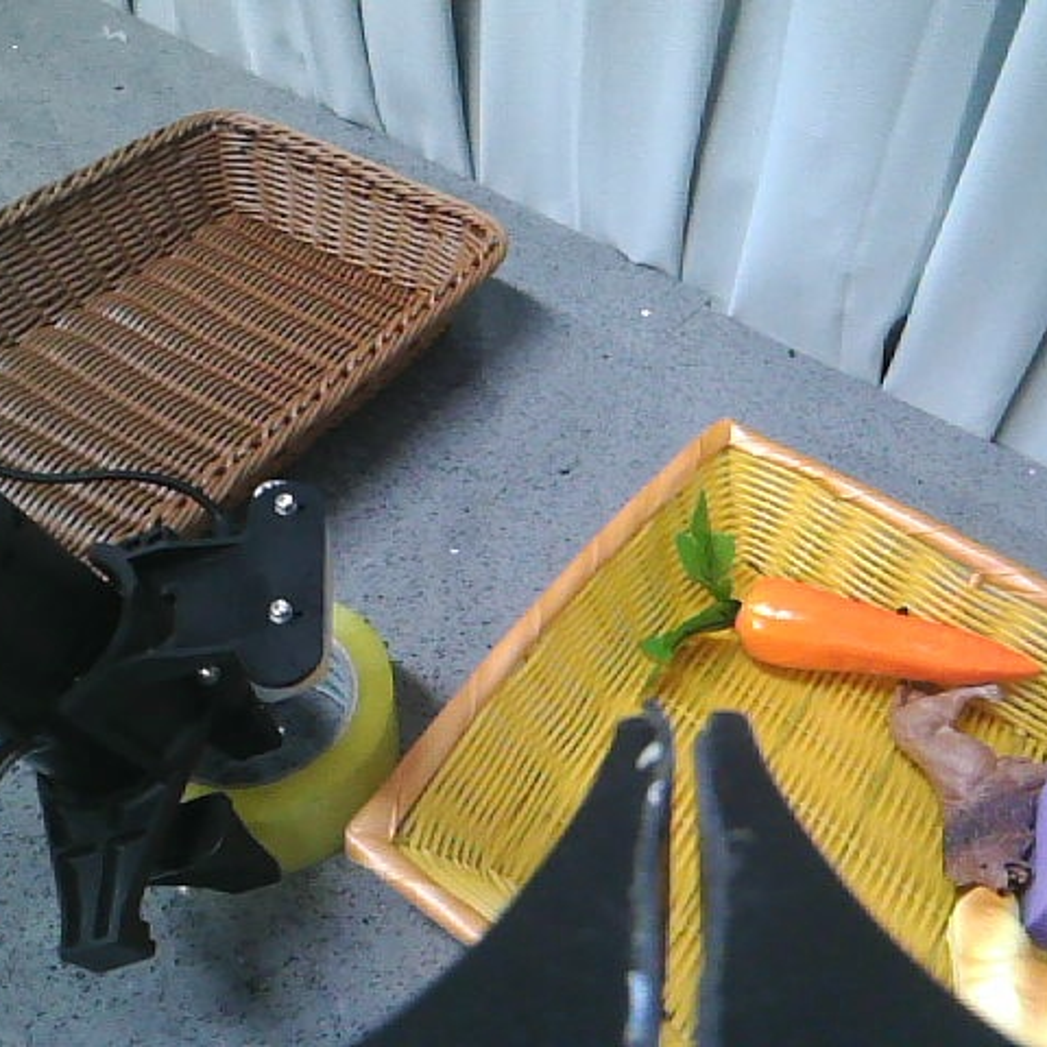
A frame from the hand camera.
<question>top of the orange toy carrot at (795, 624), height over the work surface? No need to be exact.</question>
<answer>Its top is 5cm up.</answer>
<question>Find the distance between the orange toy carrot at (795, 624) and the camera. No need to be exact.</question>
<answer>The depth is 49cm.</answer>
